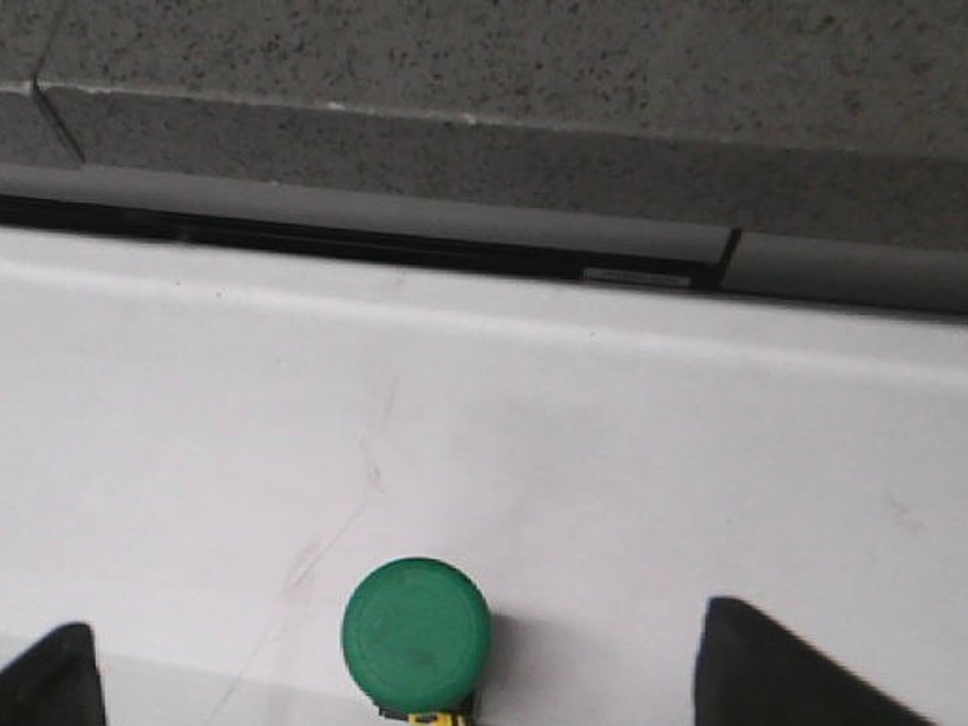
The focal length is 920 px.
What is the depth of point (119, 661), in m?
0.311
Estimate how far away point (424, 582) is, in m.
0.235
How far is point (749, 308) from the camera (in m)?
0.335
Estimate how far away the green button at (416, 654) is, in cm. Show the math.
Actual size ≈ 3.7 cm
Edges: (416, 559), (416, 711)
Size in pixels = 711 - 559 = 152 px
Depth = focal length · actual size / size in pixels = 920 · 3.7 / 152 = 22.4 cm
